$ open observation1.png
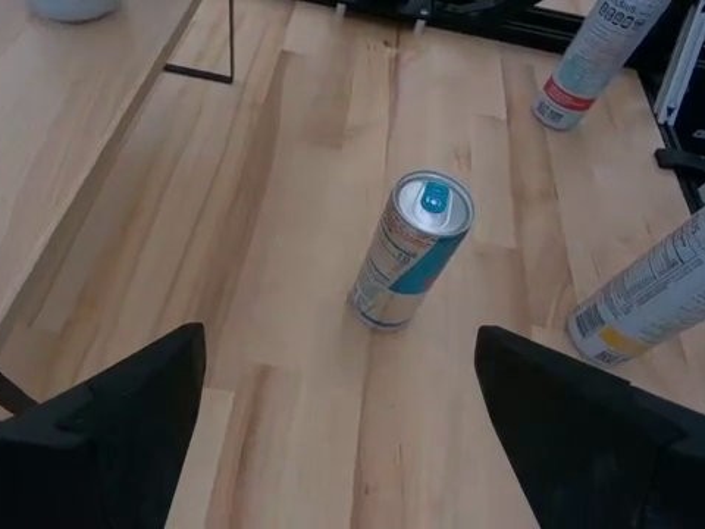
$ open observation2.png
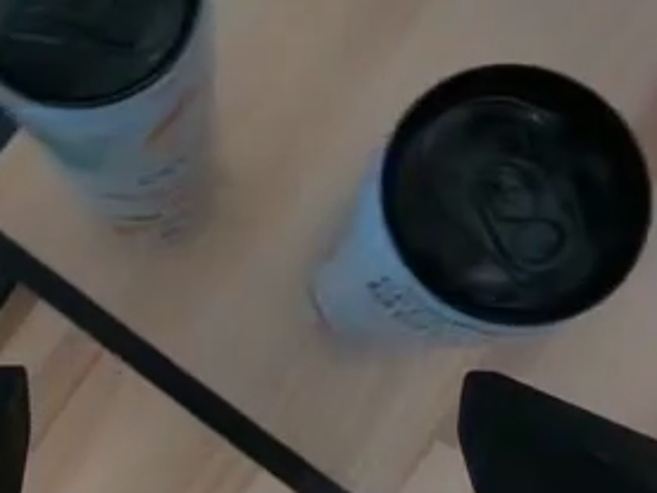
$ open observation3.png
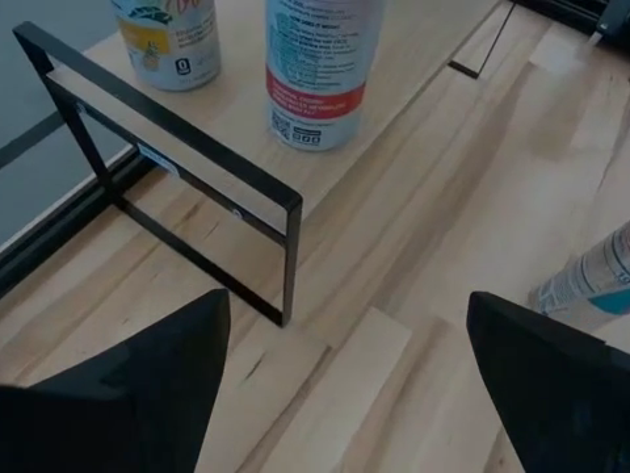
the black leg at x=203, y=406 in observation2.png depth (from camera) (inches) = 10.4
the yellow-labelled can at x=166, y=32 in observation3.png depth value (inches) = 9.3
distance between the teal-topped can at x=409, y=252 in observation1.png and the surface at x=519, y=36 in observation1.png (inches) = 20.0
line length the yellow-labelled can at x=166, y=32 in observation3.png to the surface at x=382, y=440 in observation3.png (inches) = 12.2
